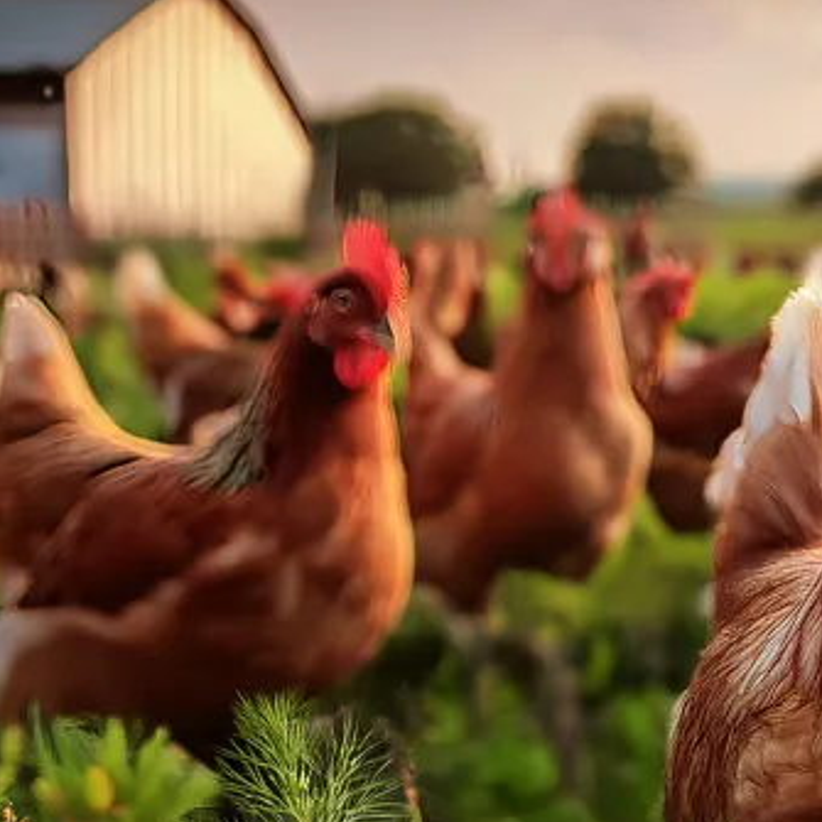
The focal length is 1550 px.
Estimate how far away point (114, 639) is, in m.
0.948
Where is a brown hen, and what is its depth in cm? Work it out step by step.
Location: (219, 533)
Edge pixels: (18, 715), (401, 268)
Size in the image = √((401 − 18)² + (715 − 268)²) = 589 px
True size ≈ 36.0 cm
Distance from the camera = focal length × true size / size in the image = 1550 × 36.0 / 589 = 94.7 cm
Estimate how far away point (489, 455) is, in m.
1.259
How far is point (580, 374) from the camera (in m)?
1.236
